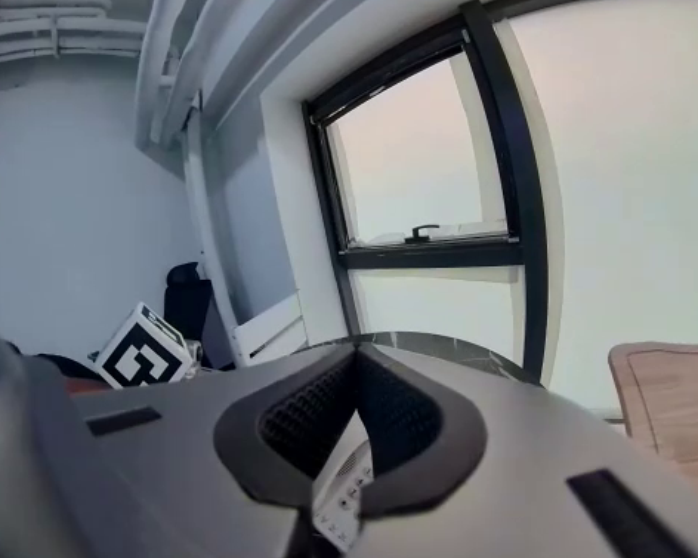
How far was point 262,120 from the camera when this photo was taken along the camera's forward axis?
85.0 centimetres

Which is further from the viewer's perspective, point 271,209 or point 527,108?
point 271,209

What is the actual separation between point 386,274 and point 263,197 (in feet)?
2.36

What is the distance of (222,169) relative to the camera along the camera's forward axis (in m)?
1.33

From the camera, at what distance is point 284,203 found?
0.97m

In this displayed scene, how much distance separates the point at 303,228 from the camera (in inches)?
41.55

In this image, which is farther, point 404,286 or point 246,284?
point 246,284

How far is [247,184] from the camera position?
110.7cm

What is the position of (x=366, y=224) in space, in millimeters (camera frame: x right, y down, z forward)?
(86, -276, 1104)

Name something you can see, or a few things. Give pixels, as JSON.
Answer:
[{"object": "telephone", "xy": [340, 487]}]

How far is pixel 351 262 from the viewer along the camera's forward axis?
1.17 meters

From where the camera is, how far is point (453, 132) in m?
0.68

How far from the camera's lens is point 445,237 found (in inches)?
33.61

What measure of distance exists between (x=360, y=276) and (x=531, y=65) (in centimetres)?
119.9

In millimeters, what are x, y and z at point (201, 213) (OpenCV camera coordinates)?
(-929, -378, 1231)

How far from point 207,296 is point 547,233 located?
1758 millimetres

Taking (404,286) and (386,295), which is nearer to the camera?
(404,286)

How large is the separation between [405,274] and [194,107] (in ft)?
5.52
